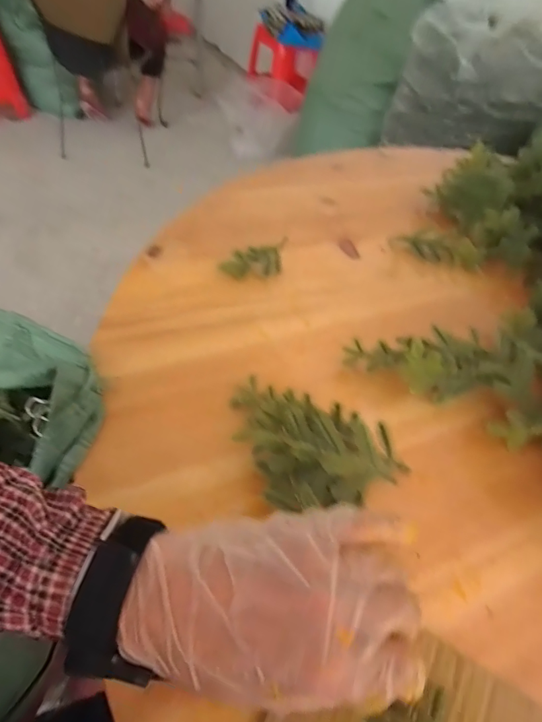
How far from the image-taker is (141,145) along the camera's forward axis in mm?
2261

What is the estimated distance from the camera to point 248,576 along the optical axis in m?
0.195

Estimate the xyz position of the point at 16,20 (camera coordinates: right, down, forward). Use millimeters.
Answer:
(-1135, -1521, 1927)

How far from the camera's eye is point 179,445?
371mm

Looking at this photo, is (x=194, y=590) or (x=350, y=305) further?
(x=350, y=305)

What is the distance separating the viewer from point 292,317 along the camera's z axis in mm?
506

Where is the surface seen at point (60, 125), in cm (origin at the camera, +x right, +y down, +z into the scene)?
(-104.1, -116.8, 213.8)

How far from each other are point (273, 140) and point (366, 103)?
0.589m

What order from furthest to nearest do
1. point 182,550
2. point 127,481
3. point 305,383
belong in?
1. point 305,383
2. point 127,481
3. point 182,550

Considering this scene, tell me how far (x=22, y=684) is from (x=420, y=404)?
0.440m

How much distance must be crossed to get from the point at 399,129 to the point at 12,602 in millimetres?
1768

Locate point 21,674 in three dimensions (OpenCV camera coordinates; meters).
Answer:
(-0.214, 0.269, 0.371)

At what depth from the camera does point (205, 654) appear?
182 mm

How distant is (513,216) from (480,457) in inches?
15.47

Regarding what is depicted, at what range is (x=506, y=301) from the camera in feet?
1.915

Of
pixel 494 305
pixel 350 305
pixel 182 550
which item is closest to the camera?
pixel 182 550

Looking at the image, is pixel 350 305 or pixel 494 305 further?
pixel 494 305

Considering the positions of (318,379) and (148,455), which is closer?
(148,455)

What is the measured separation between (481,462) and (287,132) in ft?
8.313

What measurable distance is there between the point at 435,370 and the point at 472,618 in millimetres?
211

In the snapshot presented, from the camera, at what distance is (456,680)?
27.7 cm

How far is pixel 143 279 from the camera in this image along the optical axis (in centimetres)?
51.1

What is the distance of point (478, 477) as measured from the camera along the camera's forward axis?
0.387 meters
